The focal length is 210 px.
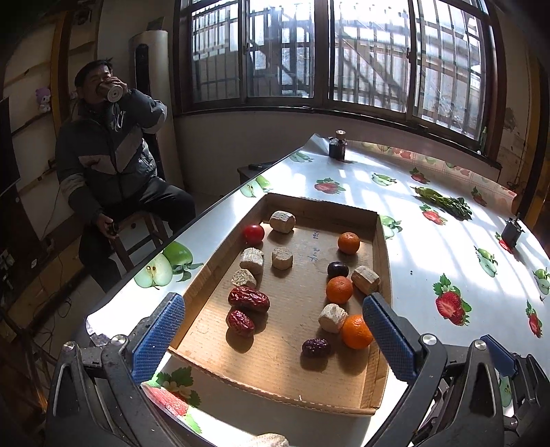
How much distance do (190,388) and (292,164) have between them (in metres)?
0.56

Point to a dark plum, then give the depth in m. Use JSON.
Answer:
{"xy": [338, 269], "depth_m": 0.247}

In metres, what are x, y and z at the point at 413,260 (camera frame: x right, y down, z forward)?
(0.220, 0.046, 0.280)

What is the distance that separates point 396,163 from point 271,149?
3.351 ft

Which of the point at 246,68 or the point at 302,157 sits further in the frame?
the point at 246,68

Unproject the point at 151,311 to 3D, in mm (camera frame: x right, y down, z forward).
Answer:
(-149, 96, 212)

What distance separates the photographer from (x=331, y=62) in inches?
41.86

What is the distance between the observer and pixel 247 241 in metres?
0.30

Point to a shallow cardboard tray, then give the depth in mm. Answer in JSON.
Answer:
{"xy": [342, 378], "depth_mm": 157}

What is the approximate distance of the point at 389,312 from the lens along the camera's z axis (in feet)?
0.27

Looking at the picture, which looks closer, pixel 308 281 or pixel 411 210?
pixel 308 281

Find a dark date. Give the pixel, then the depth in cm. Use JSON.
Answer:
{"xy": [316, 347], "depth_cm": 17.3}

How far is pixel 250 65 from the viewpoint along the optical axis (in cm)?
128.2

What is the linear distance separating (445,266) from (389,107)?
1.30m

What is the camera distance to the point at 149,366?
6.2 cm

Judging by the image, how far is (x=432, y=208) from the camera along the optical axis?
41.5cm

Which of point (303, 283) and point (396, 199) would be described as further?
point (396, 199)

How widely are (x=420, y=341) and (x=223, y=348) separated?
182 millimetres

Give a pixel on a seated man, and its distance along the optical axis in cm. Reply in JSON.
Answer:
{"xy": [110, 172], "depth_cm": 70.4}

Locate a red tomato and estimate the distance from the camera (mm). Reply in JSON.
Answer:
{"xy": [253, 234], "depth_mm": 301}

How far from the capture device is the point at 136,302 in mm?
211

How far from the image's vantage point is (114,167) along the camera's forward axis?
0.71 meters
